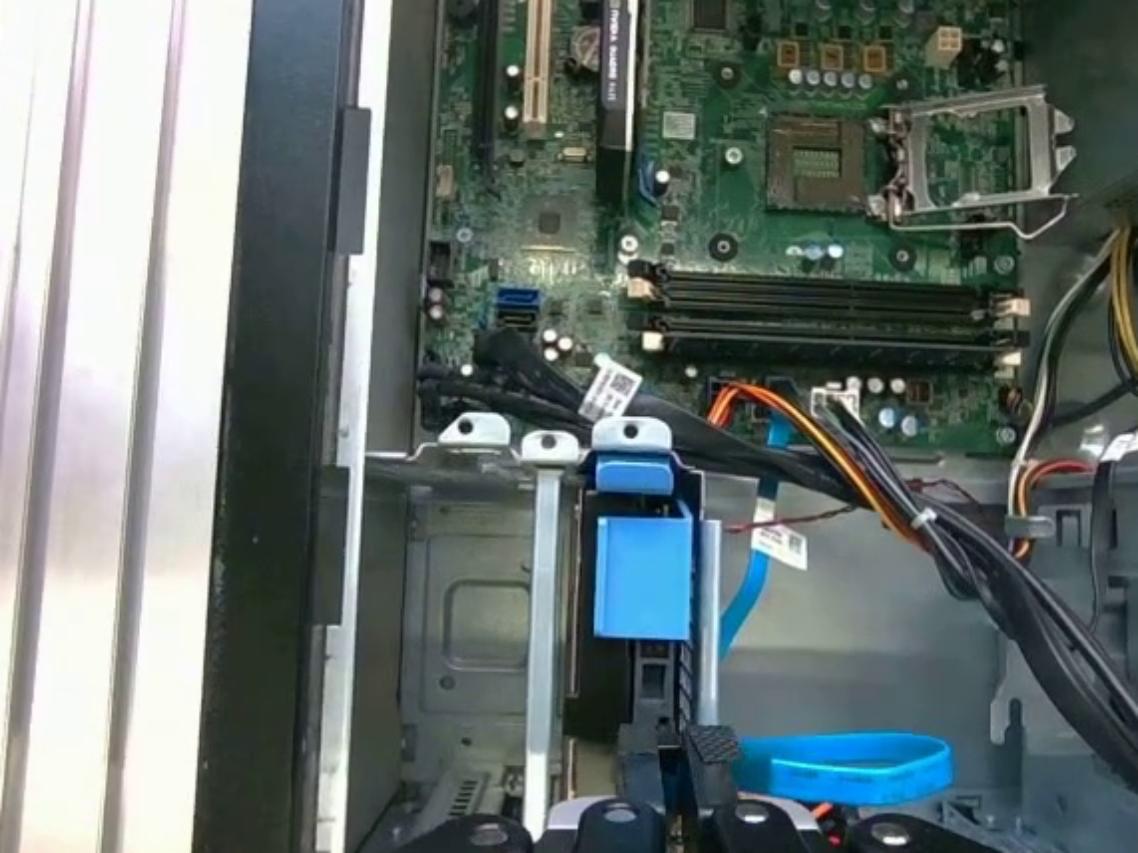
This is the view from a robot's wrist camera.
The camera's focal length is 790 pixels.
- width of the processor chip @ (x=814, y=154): 0.040 meters
